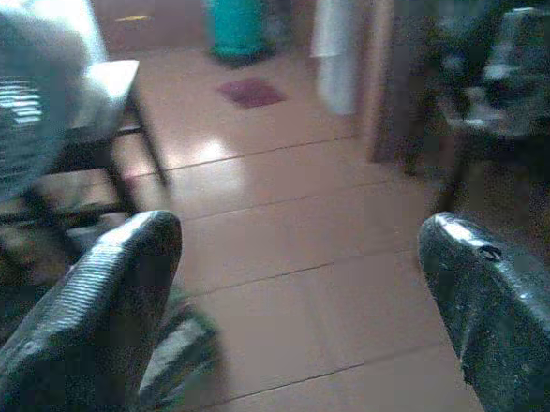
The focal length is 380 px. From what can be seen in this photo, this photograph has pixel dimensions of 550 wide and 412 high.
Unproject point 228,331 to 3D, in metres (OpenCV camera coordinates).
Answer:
(-0.107, 0.287, 0.863)

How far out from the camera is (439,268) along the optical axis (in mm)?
87

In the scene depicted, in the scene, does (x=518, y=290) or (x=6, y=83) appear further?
(x=6, y=83)

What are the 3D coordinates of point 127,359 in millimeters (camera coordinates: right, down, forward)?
(-27, 28, 69)

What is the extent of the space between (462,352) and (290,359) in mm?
800

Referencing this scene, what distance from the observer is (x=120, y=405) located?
0.068 m

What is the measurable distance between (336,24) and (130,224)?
1137mm

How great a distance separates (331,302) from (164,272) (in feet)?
2.769

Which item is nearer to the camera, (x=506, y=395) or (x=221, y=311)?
(x=506, y=395)

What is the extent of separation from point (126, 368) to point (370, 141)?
1175 millimetres

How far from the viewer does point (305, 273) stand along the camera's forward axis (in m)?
0.944

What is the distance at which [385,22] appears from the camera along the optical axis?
93.8cm

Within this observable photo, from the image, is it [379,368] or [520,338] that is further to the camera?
[379,368]

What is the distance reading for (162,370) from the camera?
2.332ft

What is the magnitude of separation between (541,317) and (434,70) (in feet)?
3.022

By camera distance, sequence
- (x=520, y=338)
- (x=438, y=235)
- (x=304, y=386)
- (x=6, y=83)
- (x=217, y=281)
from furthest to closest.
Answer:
(x=217, y=281)
(x=304, y=386)
(x=6, y=83)
(x=438, y=235)
(x=520, y=338)

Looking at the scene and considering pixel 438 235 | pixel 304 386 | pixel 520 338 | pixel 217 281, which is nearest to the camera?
pixel 520 338

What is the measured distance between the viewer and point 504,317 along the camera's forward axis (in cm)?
6.5

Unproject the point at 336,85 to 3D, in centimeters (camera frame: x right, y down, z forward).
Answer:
(19.4, -38.0, 119.8)

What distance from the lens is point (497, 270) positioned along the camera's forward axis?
0.224ft

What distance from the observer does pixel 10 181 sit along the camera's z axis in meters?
0.402

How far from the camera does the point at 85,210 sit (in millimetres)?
855

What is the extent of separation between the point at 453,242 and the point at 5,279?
1096 millimetres
